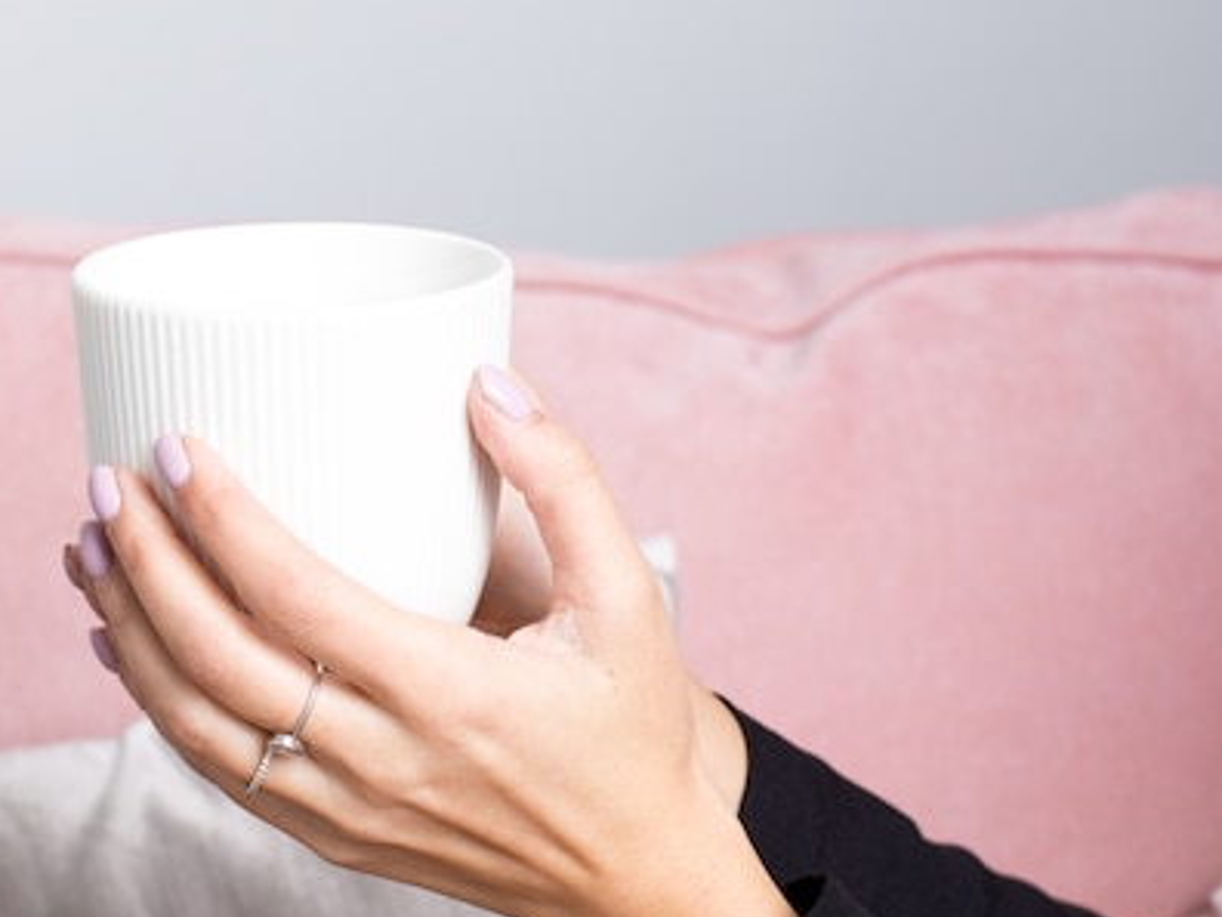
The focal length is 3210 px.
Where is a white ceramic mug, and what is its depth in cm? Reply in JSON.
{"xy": [313, 384], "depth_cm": 59.6}
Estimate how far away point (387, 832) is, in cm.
64.3
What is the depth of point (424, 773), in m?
0.629
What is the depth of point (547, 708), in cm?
62.6
